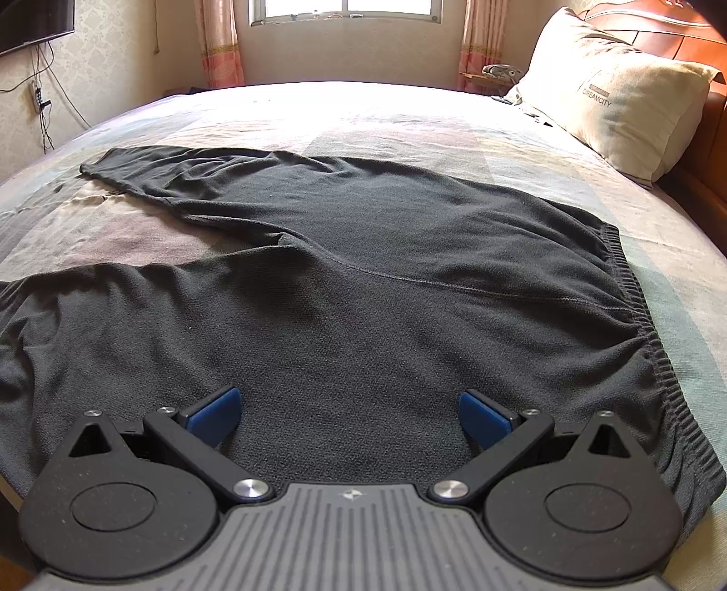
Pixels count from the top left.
Question: Calculate the distance from the point at (178, 201) to the point at (593, 223). In centimetres, please.
Answer: Just about 40.4 centimeters.

Question: When you look at this photo, can you tell me which of the two, the point at (563, 67) or the point at (500, 75), is positioned farther away from the camera that took it?
Answer: That would be the point at (500, 75).

Question: distance from camera to the point at (124, 88)? In centimetres, please.
Answer: About 156.9 centimeters from the camera.

Question: What's the camera's distance to the point at (106, 107)? In centimetres, please.
Answer: Around 148.2 centimeters.

